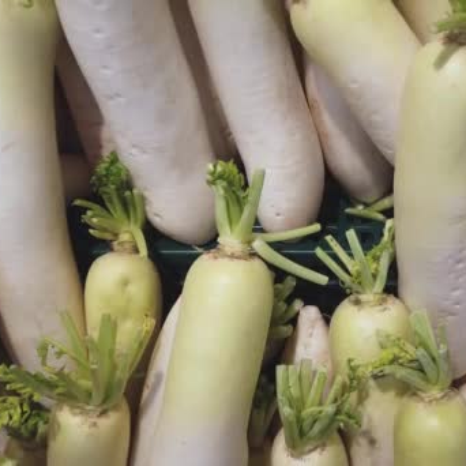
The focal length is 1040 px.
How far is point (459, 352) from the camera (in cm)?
79.8
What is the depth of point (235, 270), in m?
0.725
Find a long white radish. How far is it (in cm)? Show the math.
Position in the image: (345, 141)
Edge pixels: (304, 59), (378, 199)
Span in pixels = sqrt((378 - 304)**2 + (199 - 59)**2) = 158 px
True span ~ 12.4 cm
Distance from the camera = focal length * true span / span in pixels = 1040 * 12.4 / 158 = 81.6 cm
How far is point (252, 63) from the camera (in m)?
0.752
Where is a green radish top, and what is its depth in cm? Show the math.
Position in the image: (87, 367)
Edge pixels: (7, 379), (145, 349)
Span in pixels = sqrt((145 - 7)**2 + (379 - 349)**2) = 141 px
True span ~ 10.0 cm
Distance from the camera = focal length * true span / span in pixels = 1040 * 10.0 / 141 = 73.8 cm
